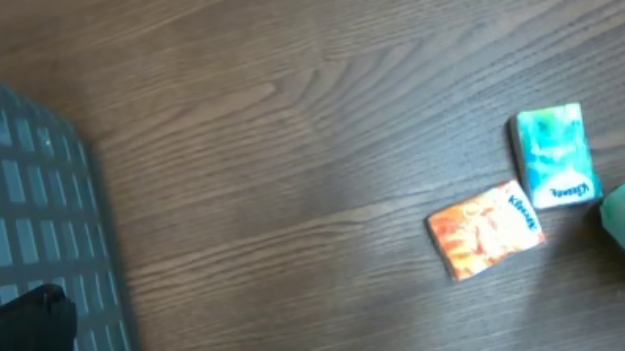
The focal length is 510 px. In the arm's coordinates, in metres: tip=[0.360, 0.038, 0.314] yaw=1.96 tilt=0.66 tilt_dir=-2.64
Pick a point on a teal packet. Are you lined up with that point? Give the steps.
Teal packet: pixel (561, 181)
Spot straight below the gripper: (377, 254)
Offset right in the picture ~ 0.136 m
Offset up in the picture ~ 0.055 m
Picture right, in the arm's axes = (cos(yaw), sin(yaw)) = (cos(1.96), sin(1.96)) = (-0.379, 0.925)
Picture up, in the arm's axes = (-sin(yaw), cos(yaw)) = (-0.925, -0.379)
Move = offset right * picture right + offset up * picture up = 0.136 * (-0.379, 0.925) + 0.055 * (-0.925, -0.379) = (-0.102, 0.105) m
New position = tip + move = (0.360, 0.038) + (-0.102, 0.105) = (0.258, 0.143) m
Distance to move = sqrt((-0.102)**2 + 0.105**2) = 0.146 m
Lined up (within 0.02 m)? 0.146 >= 0.02, so no
